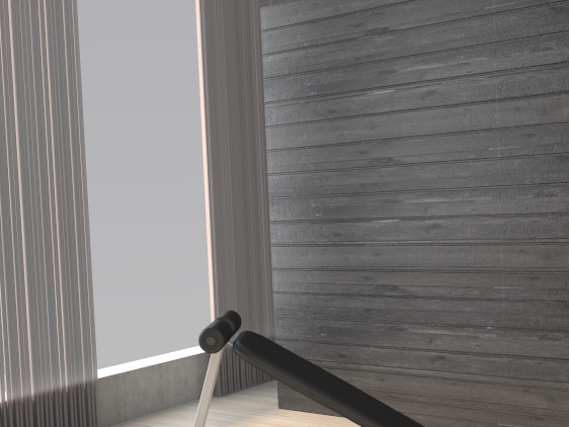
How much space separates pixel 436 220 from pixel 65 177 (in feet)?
5.81

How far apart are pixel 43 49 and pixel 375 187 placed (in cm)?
172

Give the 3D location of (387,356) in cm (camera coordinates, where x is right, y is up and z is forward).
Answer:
(50, -70, 444)

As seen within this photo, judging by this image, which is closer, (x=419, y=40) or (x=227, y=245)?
(x=419, y=40)

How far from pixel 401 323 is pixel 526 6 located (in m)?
1.54

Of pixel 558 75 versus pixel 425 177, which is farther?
pixel 425 177

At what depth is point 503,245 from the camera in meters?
4.09

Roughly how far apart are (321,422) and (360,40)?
1.90 m

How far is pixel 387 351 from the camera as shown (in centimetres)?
444

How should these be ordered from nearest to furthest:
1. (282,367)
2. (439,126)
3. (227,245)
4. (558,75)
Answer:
(282,367) → (558,75) → (439,126) → (227,245)

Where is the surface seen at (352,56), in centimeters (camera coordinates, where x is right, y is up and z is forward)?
(33, 77, 449)

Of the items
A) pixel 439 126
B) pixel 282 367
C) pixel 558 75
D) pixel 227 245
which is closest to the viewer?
pixel 282 367

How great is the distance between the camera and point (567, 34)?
3.90 meters

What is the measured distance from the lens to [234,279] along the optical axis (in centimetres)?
529

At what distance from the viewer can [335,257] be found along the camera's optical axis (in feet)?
15.1

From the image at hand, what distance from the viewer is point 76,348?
427cm

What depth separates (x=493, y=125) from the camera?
161 inches

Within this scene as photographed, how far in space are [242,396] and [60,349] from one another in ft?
4.40

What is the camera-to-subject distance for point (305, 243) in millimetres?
4691

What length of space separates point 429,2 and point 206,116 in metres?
1.47

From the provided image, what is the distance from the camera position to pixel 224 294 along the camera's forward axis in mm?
5213

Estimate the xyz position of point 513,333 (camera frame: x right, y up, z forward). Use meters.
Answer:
(1.01, -0.53, 4.08)
